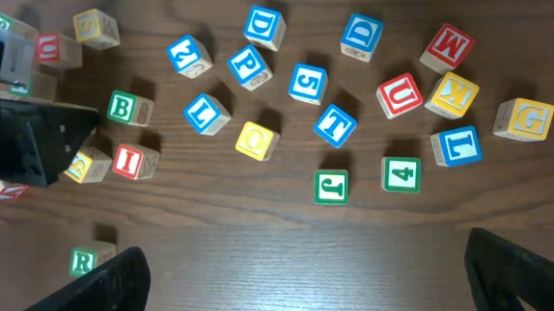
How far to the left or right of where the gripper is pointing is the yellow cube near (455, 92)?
right: 13.7 centimeters
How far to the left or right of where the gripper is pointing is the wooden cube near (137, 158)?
left: 16.4 centimeters
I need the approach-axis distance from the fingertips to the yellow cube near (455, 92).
19.7 centimeters
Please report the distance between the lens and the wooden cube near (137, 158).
31.9 centimeters
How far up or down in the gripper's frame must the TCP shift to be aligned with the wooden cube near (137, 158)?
down: 6.8 centimeters
